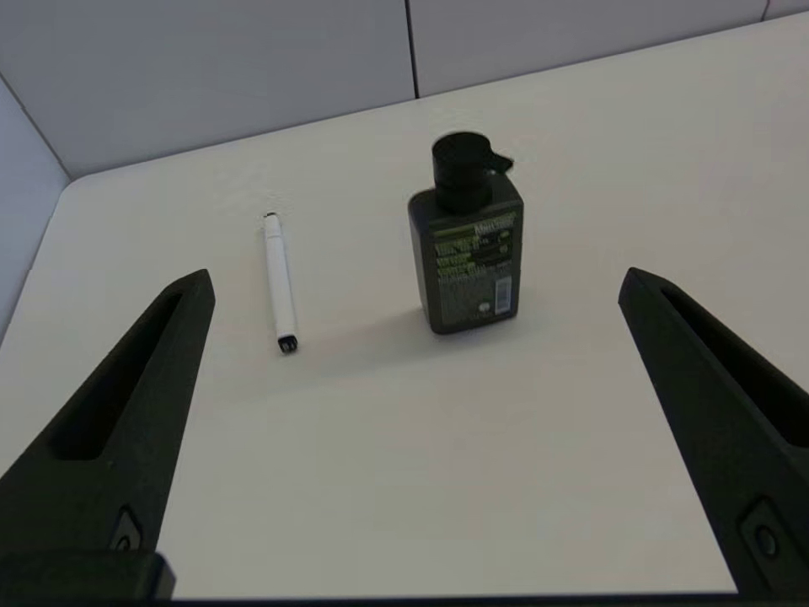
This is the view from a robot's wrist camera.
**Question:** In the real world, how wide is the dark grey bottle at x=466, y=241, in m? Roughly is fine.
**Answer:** 0.07

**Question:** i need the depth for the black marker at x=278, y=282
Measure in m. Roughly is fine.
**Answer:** 0.43

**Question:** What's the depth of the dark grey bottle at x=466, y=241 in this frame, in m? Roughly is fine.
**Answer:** 0.32

